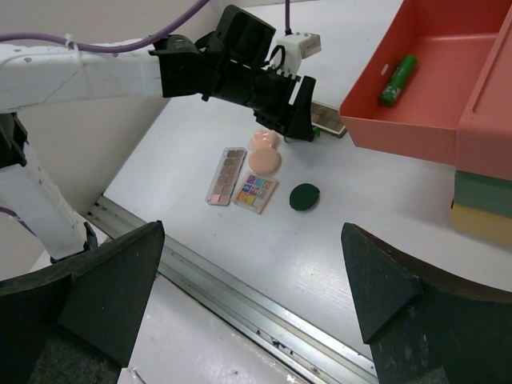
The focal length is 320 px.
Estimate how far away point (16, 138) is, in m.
0.40
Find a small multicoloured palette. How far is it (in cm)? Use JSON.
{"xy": [256, 193], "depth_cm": 58.5}
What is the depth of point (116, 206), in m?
0.77
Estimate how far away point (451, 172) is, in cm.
45.0
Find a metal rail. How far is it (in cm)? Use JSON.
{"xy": [241, 297], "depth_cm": 50.5}
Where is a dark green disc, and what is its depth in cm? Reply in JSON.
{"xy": [304, 196], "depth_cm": 53.3}
